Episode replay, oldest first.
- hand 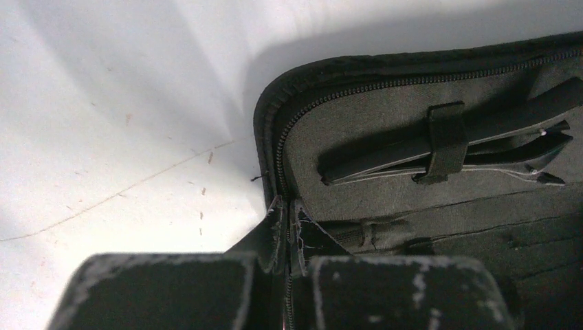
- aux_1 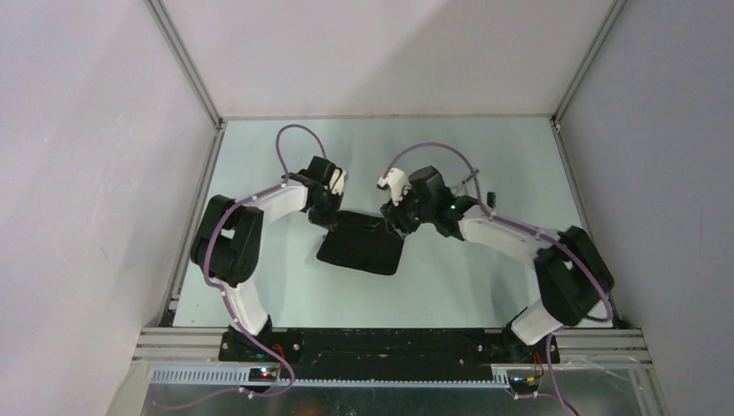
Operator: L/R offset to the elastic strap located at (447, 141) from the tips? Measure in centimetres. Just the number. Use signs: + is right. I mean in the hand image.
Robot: +7
